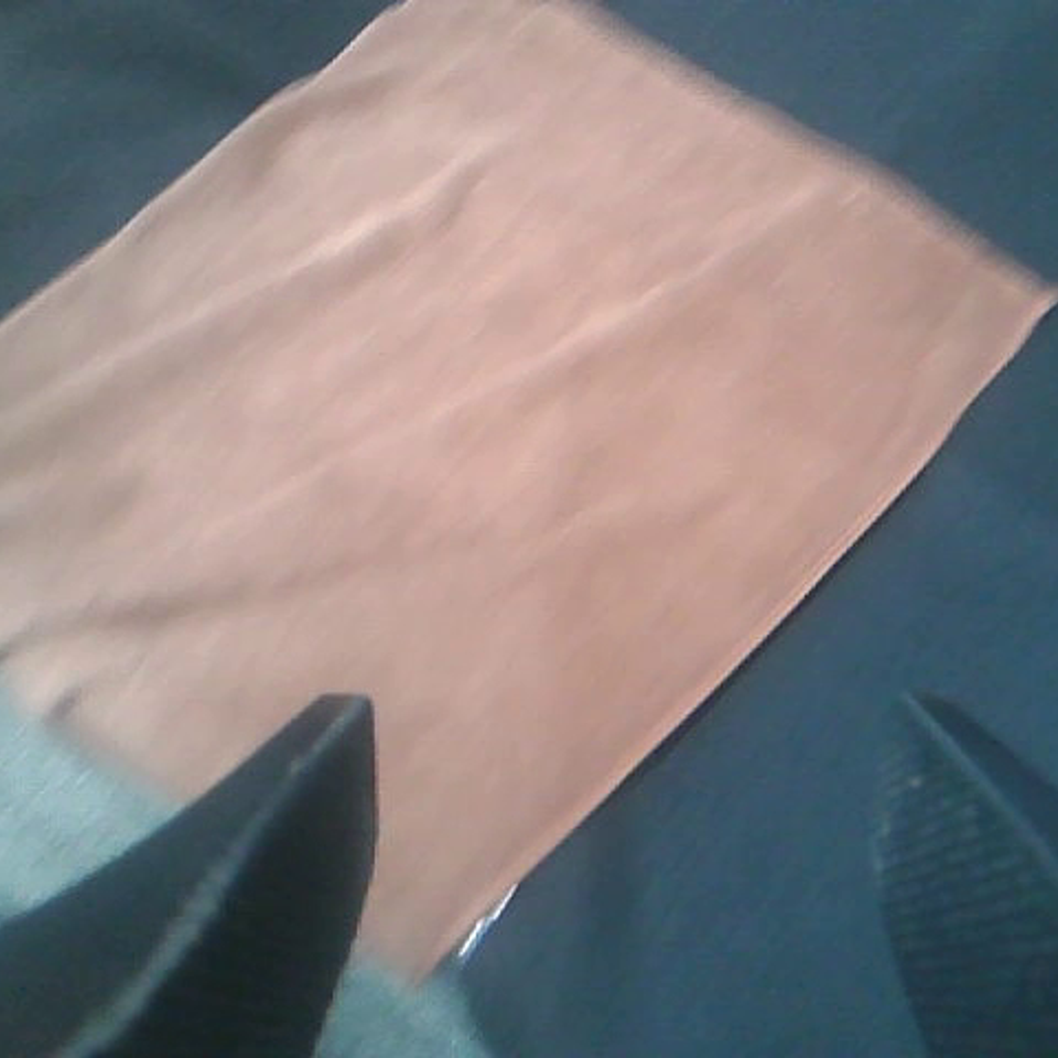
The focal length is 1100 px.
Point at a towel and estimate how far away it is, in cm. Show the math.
Position in the image: (474, 417)
Edges: (110, 758), (731, 93)
Apparent size = sqrt((731 - 110)^2 + (758 - 93)^2) = 910 px
Actual size: about 32.9 cm
Distance from the camera = focal length * actual size / apparent size = 1100 * 32.9 / 910 = 39.8 cm
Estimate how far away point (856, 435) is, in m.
0.39
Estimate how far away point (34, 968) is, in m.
0.07
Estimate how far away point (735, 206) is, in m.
0.42
